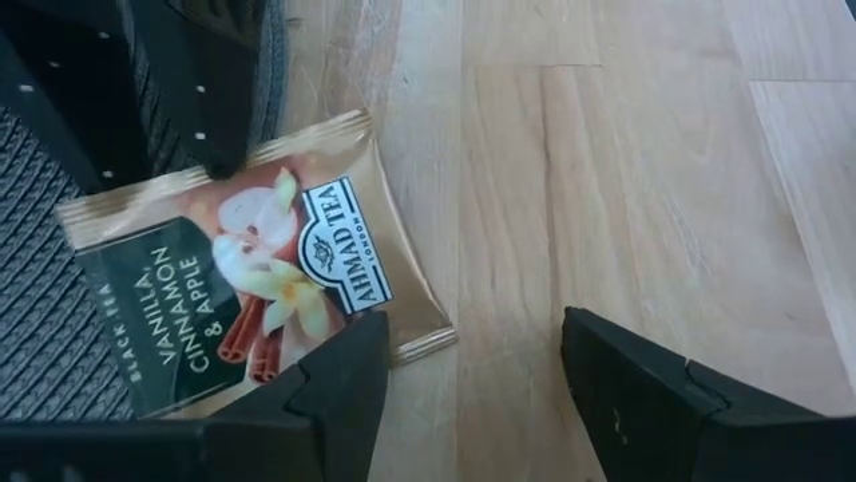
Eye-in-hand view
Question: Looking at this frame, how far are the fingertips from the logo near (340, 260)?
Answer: The straight-line distance between the gripper tips and the logo near (340, 260) is 3.7 centimetres.

